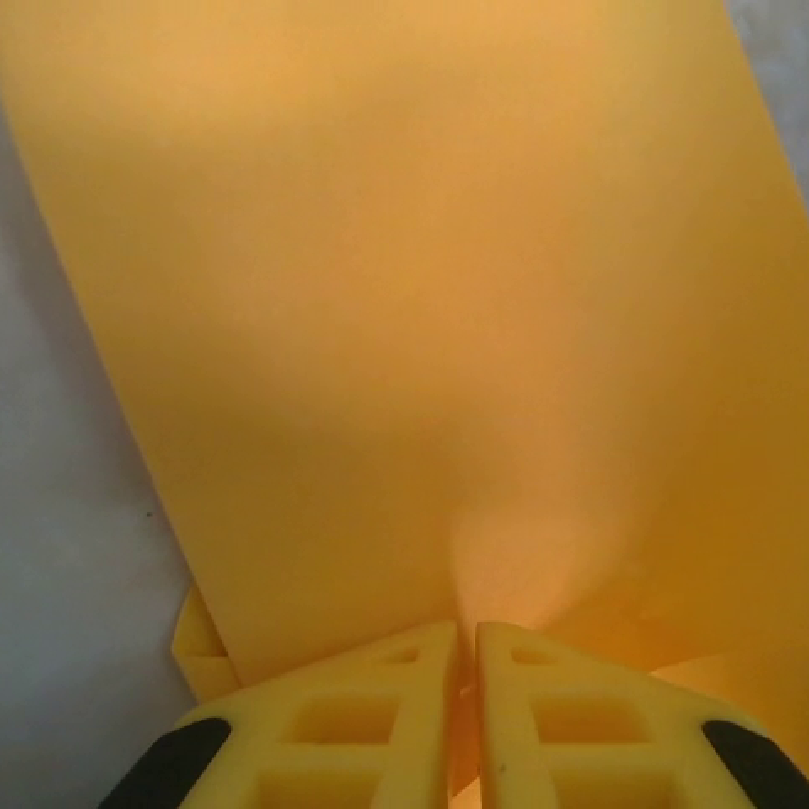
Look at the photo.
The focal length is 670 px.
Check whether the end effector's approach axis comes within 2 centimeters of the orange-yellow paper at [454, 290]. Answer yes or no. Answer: no
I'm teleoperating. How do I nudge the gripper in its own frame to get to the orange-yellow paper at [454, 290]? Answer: left by 0.2 centimeters, up by 4.8 centimeters, forward by 1.5 centimeters
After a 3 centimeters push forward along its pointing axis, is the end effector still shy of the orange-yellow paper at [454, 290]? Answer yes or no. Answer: no
